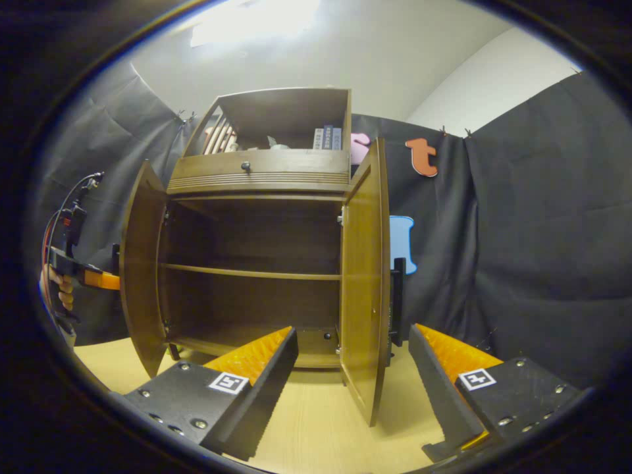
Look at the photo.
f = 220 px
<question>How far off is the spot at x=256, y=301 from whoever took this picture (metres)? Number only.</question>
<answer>0.815</answer>
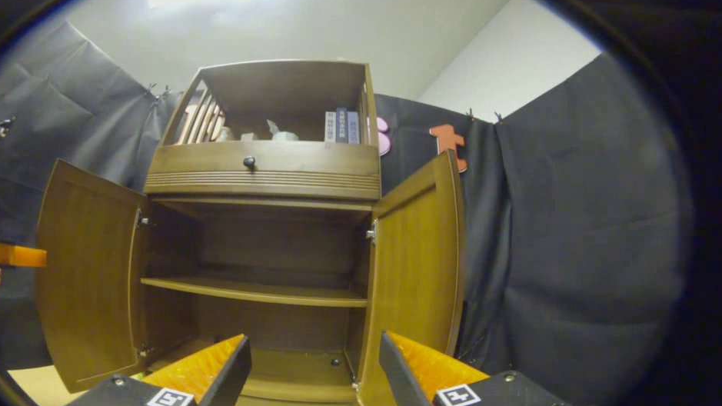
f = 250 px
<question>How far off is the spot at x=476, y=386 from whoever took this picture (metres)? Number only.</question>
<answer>0.064</answer>
